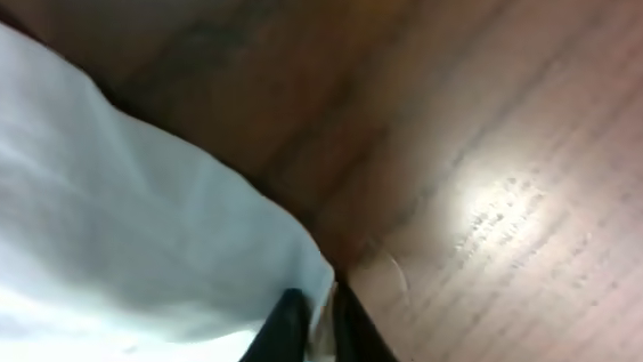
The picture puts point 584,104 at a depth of seventy-two millimetres.
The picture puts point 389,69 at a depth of seventy-one millimetres.
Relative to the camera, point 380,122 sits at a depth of seventy-five millimetres.
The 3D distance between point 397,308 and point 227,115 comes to sixty-two millimetres.
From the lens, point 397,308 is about ninety-three millimetres away.
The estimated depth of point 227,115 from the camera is seventy-seven millimetres.
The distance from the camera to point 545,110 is seventy-two millimetres.
